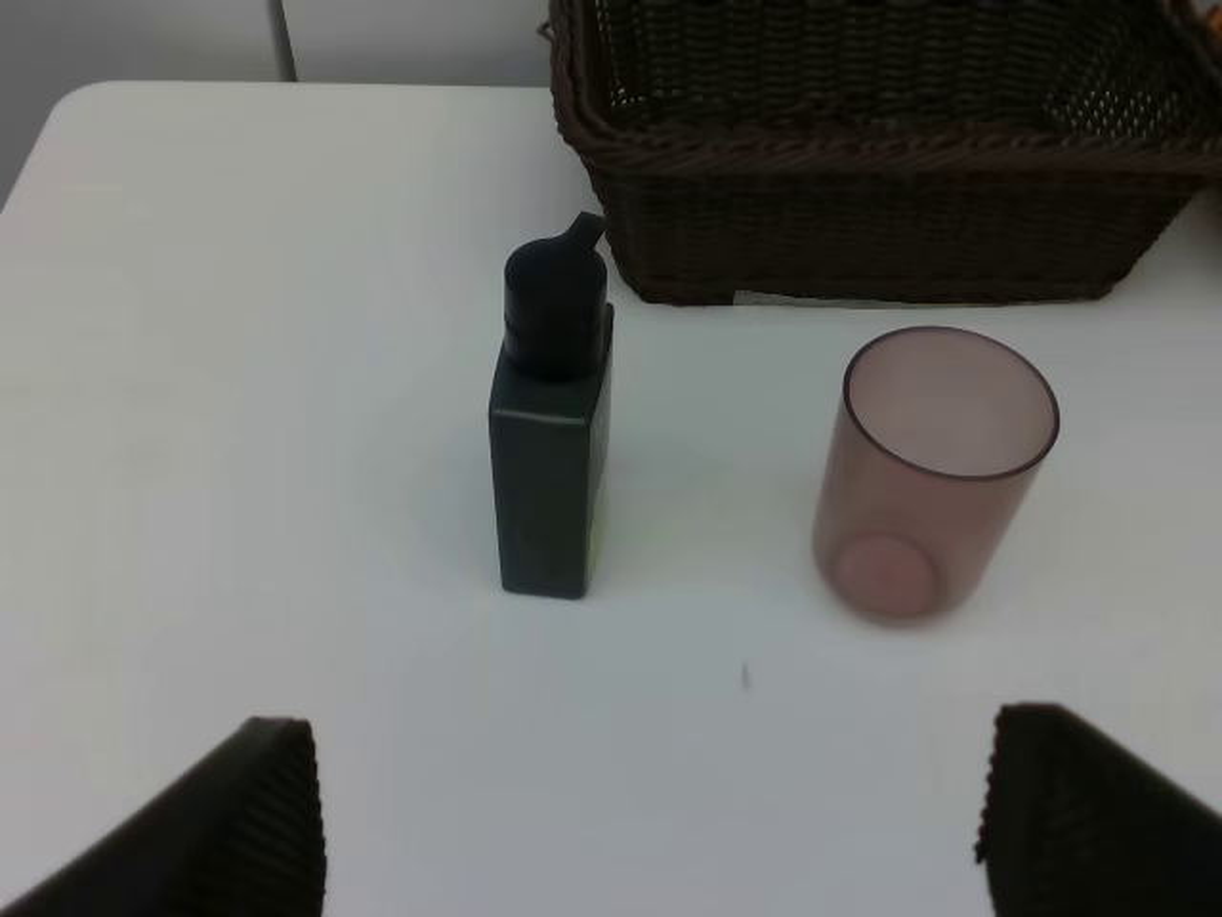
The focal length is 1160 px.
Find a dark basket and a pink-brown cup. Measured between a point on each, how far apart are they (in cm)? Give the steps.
Dark basket: pixel (909, 151), depth ≈ 46.2 cm
Pink-brown cup: pixel (948, 421), depth ≈ 41.1 cm
Difference in the image plane ≈ 10.8 cm
Depth difference = 46.2 - 41.1 = 5.1 cm
Total distance = √(difference in the image plane² + depth difference²) = √(10.8² + 5.1²) = 11.9 cm
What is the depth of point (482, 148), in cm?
62.8
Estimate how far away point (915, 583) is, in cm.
40.9
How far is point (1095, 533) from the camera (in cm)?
46.7
